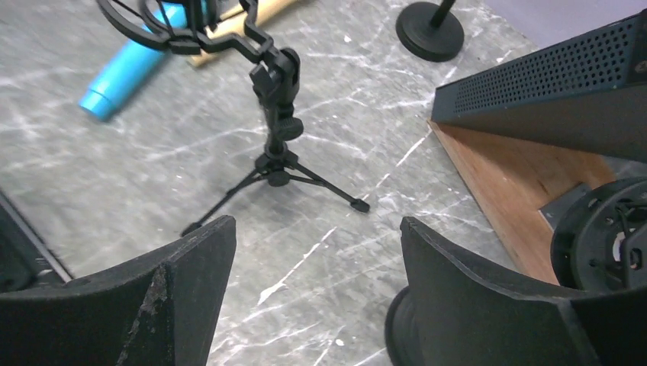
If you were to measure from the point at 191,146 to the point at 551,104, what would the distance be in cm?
35.0

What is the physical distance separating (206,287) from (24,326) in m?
0.07

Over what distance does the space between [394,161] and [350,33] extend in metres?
0.21

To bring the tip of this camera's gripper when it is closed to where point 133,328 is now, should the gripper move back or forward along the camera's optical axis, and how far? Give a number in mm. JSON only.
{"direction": "back", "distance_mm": 74}

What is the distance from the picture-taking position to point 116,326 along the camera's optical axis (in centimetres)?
6.9

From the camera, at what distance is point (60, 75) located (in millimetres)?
376

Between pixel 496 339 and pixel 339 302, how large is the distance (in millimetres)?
298

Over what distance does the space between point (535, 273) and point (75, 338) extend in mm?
446

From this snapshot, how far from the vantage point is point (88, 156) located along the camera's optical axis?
349mm

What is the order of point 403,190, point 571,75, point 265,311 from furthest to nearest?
point 403,190, point 265,311, point 571,75

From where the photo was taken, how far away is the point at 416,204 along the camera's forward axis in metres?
0.40

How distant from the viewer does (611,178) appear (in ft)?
1.53

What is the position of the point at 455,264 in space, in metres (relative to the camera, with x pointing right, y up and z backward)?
(0.034, -0.022, -0.088)

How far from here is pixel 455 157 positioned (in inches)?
16.97

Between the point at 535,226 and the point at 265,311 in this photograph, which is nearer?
the point at 265,311

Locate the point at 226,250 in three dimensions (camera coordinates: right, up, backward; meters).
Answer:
(-0.043, -0.029, -0.138)

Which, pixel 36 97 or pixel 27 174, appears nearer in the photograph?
pixel 27 174

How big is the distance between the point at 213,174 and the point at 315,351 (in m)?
0.21

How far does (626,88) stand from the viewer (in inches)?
7.64

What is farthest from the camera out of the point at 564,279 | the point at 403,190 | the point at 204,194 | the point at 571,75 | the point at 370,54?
the point at 370,54

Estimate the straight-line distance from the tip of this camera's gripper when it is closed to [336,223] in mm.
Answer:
228

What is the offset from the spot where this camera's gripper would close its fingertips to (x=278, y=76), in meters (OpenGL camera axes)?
(-0.025, 0.083, -0.054)

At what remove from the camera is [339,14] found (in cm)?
49.6

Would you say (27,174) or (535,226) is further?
(535,226)

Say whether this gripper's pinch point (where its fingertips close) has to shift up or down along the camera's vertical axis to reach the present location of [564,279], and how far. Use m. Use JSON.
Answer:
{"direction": "down", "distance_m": 0.039}

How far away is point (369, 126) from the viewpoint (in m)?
0.43

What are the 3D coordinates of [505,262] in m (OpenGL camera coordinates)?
(0.214, -0.099, -0.399)
